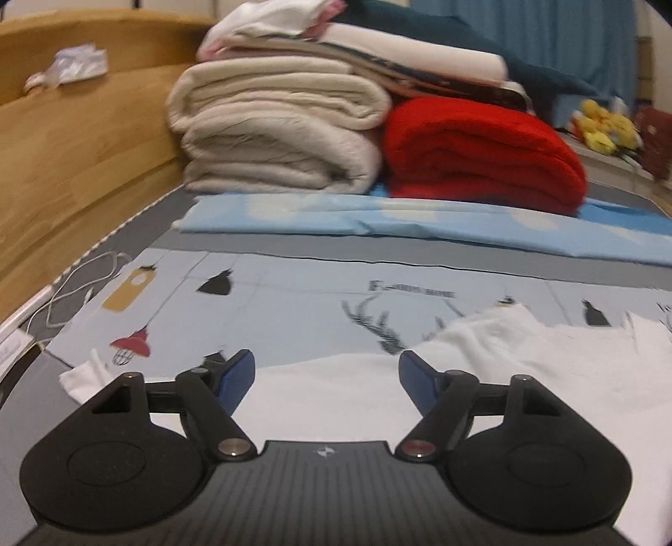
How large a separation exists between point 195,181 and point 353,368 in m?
0.76

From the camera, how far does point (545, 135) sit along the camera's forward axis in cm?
58.8

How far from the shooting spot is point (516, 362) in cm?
31.3

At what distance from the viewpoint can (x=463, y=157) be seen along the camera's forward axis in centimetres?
65.9

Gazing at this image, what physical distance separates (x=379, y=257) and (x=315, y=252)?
0.382 feet

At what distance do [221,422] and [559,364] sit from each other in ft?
1.44

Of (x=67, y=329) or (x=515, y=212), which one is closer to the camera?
(x=67, y=329)

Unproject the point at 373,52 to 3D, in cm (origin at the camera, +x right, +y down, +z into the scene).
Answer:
(11.8, -60.0, 64.9)

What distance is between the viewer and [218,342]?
401mm

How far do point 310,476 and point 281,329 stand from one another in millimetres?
372

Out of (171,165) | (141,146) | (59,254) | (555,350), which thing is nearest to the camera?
(555,350)

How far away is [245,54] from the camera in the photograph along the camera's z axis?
665 millimetres

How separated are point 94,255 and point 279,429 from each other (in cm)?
64.4

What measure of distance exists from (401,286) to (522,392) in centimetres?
40.9

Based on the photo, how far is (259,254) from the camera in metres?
0.57

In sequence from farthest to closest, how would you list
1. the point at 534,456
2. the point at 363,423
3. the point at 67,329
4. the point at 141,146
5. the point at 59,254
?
the point at 141,146
the point at 59,254
the point at 67,329
the point at 363,423
the point at 534,456

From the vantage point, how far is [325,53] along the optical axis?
646mm

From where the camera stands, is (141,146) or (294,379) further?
(141,146)

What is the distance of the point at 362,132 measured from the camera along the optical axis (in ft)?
2.38

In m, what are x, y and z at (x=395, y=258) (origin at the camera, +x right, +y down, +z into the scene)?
(0.120, -0.041, 0.543)

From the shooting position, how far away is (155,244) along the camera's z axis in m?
0.62

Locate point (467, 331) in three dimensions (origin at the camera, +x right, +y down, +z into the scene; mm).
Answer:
(181, 64, 374)

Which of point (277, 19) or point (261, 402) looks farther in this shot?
point (277, 19)
